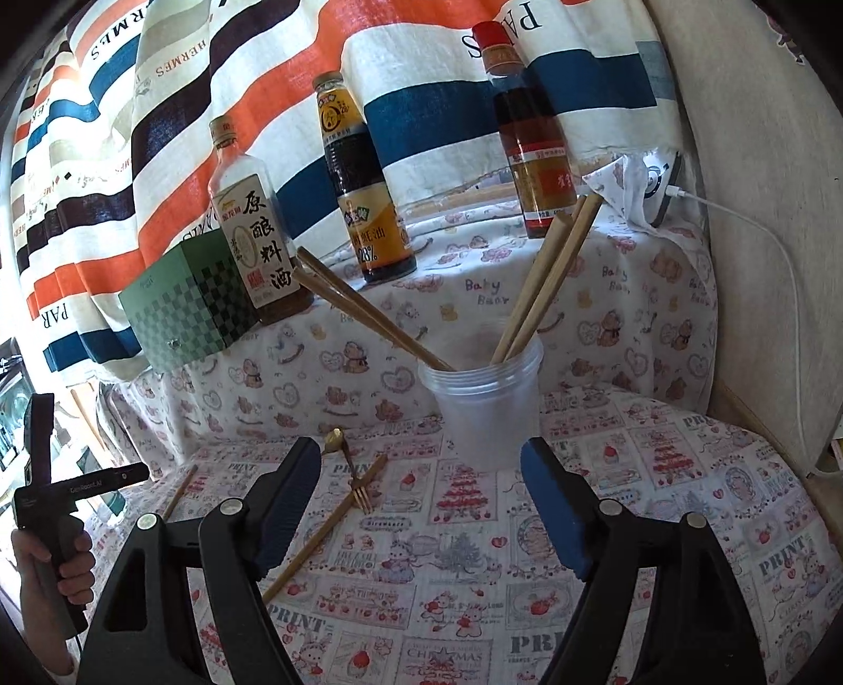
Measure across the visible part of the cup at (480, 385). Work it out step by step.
Real size ≈ 13.3 cm
Opposite edges: (480, 324), (480, 471)
Size in pixels = 471 - 324 = 147 px
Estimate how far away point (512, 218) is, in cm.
35.7
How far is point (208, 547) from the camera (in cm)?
5.3
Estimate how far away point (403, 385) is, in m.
0.342
